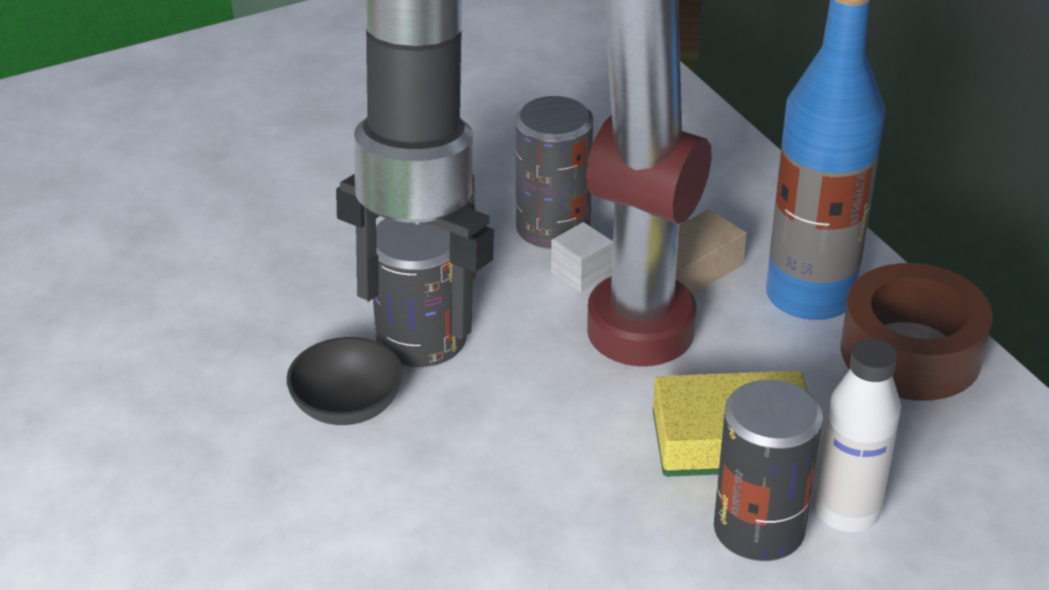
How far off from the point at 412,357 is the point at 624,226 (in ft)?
0.661

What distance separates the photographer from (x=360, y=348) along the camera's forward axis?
4.390 ft

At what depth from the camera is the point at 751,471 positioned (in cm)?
113.7

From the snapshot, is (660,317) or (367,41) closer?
(367,41)

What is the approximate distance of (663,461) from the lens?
49.32 inches

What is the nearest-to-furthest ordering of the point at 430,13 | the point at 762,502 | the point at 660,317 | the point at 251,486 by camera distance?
the point at 430,13 → the point at 762,502 → the point at 251,486 → the point at 660,317

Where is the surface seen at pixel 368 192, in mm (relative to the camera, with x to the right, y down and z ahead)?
(-87, -57, 938)

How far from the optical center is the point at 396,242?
4.267 feet

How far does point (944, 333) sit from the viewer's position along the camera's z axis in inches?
54.34

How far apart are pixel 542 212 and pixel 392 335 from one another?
0.191 meters

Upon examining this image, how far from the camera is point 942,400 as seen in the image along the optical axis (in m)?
1.322

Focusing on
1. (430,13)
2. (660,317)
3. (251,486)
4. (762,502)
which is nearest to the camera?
(430,13)

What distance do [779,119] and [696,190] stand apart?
30.16 inches

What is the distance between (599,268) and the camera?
1425 mm

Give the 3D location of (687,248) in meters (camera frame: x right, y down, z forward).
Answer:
(0.137, -0.039, 1.412)

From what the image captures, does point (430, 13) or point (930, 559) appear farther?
point (930, 559)

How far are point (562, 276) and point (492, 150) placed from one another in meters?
0.205

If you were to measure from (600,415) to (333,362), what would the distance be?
0.711ft

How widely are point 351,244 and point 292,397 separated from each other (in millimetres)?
230

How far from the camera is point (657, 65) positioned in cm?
117.1

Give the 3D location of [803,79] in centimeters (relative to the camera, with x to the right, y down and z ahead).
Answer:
(21.4, -16.5, 129.1)

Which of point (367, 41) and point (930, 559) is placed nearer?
point (367, 41)

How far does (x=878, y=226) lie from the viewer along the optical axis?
189.3cm
